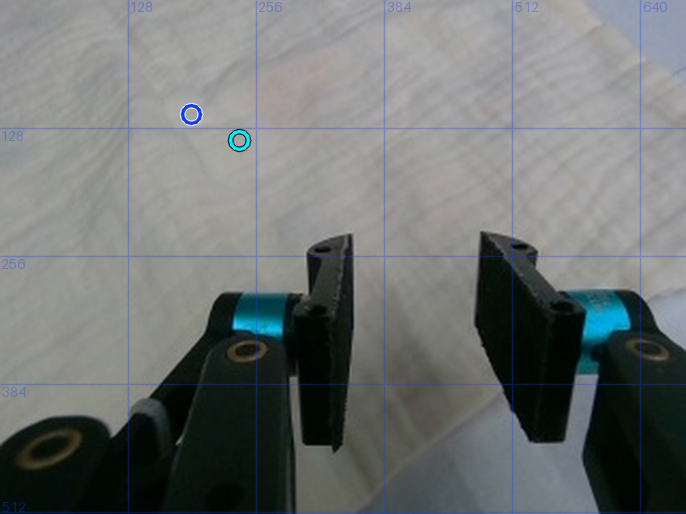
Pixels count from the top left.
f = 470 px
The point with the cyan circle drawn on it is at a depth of 0.19 m.
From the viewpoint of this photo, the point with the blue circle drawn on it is 0.20 m away.
